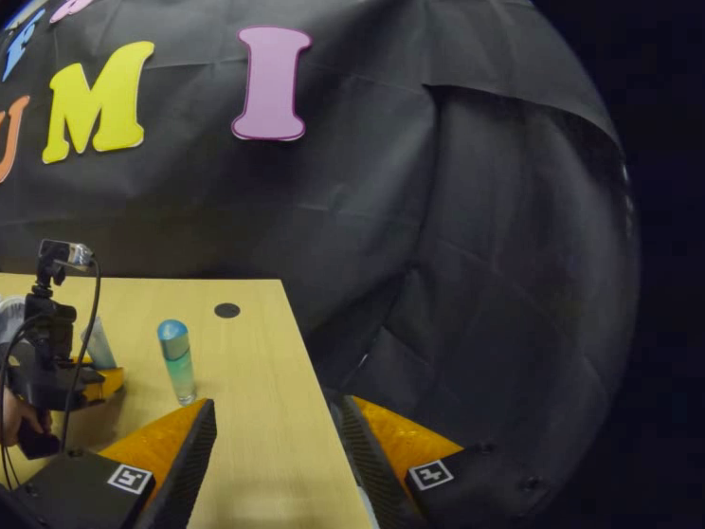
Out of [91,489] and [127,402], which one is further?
[127,402]

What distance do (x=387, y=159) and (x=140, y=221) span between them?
26.08 inches

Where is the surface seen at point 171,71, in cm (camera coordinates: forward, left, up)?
(50.6, 36.9, 53.6)

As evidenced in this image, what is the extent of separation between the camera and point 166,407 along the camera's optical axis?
34.7 centimetres

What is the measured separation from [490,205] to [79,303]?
1.015 metres

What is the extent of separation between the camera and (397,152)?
79.3 cm

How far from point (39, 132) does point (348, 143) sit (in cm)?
83.2

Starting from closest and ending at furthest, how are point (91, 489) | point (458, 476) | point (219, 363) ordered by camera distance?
point (91, 489) → point (458, 476) → point (219, 363)

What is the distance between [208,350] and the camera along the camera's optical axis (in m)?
0.499

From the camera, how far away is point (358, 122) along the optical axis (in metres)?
0.728

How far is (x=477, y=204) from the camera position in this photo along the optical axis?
73.5 centimetres

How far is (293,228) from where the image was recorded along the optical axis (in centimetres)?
79.3

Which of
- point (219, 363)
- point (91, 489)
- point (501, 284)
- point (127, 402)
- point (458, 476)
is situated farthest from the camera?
point (501, 284)

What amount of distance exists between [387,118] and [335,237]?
0.400 meters

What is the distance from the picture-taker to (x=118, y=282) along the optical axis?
636 millimetres

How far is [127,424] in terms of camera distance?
0.937 feet

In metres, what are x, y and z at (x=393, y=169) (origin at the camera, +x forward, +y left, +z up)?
(0.809, -0.122, 0.290)

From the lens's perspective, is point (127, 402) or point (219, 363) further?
point (219, 363)

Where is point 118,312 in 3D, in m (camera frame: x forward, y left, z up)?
(0.524, 0.495, -0.109)

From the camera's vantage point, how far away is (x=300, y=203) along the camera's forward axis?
2.530 ft

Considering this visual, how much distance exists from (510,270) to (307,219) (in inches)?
20.67

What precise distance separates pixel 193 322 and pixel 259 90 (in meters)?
0.617

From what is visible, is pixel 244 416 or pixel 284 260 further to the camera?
pixel 284 260
